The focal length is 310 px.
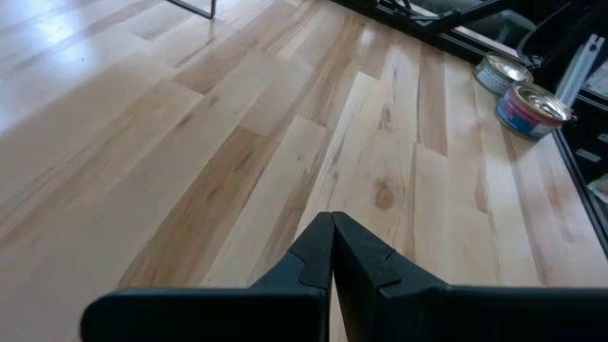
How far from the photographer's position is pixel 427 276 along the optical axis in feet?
0.204

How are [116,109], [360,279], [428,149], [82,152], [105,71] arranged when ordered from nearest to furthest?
[360,279] < [82,152] < [116,109] < [105,71] < [428,149]

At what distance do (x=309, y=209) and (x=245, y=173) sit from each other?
6.2cm

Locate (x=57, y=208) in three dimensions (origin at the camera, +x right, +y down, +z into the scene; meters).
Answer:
(-0.162, 0.023, 0.198)

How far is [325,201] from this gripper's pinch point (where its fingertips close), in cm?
15.5

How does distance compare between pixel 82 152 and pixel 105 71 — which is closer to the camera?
pixel 82 152

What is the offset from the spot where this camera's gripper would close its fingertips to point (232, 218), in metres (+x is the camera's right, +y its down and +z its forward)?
(-0.065, 0.014, 0.120)

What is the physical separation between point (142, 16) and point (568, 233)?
1.777 ft

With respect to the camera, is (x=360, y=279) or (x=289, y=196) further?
(x=289, y=196)

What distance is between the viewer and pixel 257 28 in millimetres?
421

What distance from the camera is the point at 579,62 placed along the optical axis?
48.7 cm

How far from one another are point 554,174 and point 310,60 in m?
0.354

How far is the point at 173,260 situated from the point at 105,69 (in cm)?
20.7

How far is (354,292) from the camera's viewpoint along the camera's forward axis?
74 millimetres

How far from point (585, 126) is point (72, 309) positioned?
0.786 metres

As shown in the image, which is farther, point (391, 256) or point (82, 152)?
point (82, 152)

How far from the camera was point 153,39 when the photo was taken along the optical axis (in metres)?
0.339

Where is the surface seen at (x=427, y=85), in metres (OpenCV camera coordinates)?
(0.182, -0.130, 0.455)

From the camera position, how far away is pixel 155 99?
283 millimetres

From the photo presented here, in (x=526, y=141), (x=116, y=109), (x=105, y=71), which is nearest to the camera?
(x=116, y=109)

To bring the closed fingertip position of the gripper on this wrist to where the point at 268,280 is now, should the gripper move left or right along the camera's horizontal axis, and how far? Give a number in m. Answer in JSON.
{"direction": "left", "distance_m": 0.017}

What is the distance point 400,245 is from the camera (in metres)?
0.258

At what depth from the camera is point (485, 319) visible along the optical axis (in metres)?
0.036

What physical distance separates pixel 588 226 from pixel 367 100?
29.3cm

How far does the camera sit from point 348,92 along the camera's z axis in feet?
1.256

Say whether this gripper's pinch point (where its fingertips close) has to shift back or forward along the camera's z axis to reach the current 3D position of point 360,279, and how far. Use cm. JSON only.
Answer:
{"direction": "back", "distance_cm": 4.0}

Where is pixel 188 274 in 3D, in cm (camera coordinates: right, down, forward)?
(-7.5, 6.5, 19.6)
